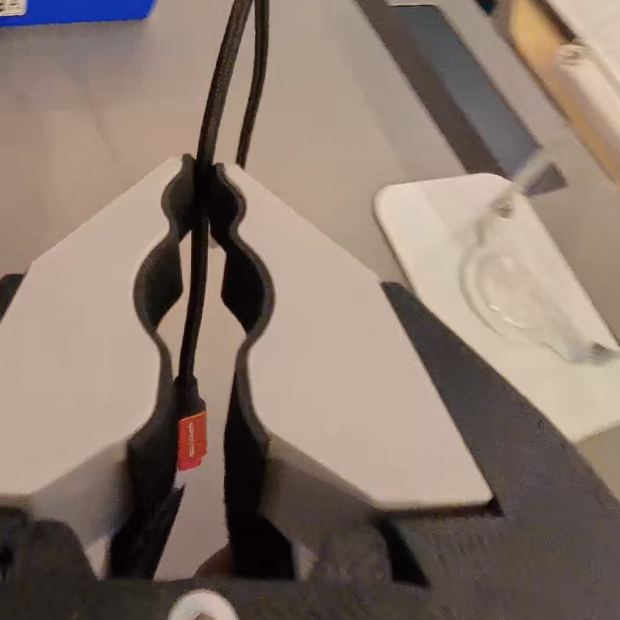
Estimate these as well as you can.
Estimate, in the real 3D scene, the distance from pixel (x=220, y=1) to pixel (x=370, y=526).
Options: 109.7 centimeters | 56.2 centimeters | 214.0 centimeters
56.2 centimeters

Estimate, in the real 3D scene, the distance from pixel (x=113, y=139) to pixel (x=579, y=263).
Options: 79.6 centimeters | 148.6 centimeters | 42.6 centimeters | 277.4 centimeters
42.6 centimeters

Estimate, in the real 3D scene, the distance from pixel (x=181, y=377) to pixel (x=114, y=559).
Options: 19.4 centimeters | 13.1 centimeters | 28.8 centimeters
19.4 centimeters

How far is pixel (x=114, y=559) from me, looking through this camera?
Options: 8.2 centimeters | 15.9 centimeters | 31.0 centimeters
31.0 centimeters

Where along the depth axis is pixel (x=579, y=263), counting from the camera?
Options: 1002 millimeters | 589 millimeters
589 millimeters

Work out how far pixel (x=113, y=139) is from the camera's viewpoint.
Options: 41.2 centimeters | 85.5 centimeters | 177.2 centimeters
41.2 centimeters

